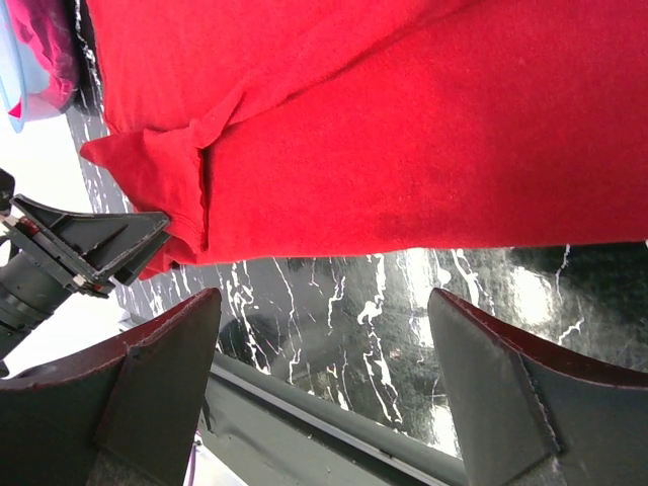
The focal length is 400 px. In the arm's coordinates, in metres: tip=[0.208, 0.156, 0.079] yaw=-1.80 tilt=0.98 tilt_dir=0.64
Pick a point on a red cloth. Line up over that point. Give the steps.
Red cloth: pixel (405, 132)
Where the gripper would land: (428, 259)
Gap right in the picture: about -0.012 m
Gap up in the picture: about 0.059 m
Picture right, in the arm's axes = (cos(yaw), sin(yaw)) = (cos(-1.80), sin(-1.80)) = (-0.227, -0.974)
Picture up, in the arm's axes = (-sin(yaw), cos(yaw)) = (0.974, -0.227)
Move = gap right * picture right + gap up * picture up = -0.012 * (-0.227, -0.974) + 0.059 * (0.974, -0.227) = (0.060, -0.002) m
Goal = tip + move = (0.208, 0.156) + (0.060, -0.002) = (0.268, 0.154) m
Distance to move = sqrt(0.060^2 + (-0.002)^2) = 0.060 m
Already lined up (within 0.02 m)? 0.060 >= 0.02, so no
